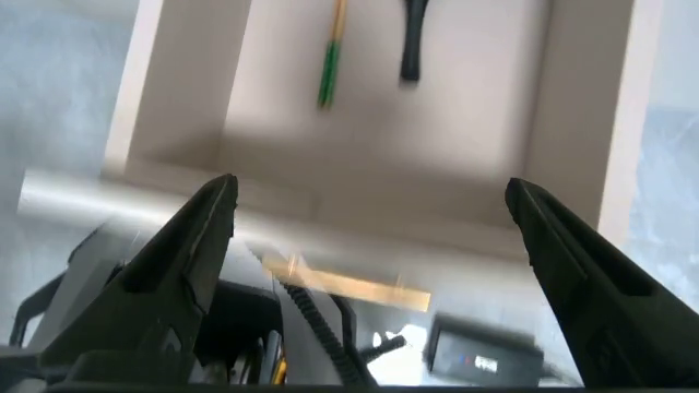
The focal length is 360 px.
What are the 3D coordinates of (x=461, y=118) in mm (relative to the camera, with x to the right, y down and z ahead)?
(126, -85, 392)

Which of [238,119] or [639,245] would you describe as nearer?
[238,119]

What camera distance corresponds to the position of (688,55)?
509mm

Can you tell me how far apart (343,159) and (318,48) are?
0.128m

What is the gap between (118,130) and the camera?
253 mm

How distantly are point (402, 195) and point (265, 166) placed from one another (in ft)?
0.504

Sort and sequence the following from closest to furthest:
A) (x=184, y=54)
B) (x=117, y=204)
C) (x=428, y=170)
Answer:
(x=117, y=204), (x=184, y=54), (x=428, y=170)

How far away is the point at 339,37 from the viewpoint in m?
0.389

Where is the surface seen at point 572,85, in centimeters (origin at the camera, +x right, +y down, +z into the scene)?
(19.4, -9.5, 30.5)

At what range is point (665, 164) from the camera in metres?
0.745

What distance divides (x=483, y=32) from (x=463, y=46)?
0.082 ft

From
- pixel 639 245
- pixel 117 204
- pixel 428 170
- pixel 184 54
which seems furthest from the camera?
pixel 639 245

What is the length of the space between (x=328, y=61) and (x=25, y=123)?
0.920 meters

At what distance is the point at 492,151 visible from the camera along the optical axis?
39.3 cm

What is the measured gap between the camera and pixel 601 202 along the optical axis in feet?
0.774

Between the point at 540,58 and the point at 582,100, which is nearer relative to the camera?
the point at 582,100

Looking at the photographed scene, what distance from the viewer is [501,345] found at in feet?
2.370

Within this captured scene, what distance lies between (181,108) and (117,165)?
83 mm

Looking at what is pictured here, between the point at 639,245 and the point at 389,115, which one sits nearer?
the point at 389,115

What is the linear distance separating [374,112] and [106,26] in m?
0.671

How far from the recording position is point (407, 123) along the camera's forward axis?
1.295ft

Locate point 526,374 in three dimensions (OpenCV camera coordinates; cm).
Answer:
(36.1, 35.9, 71.2)

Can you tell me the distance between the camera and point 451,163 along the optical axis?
392mm
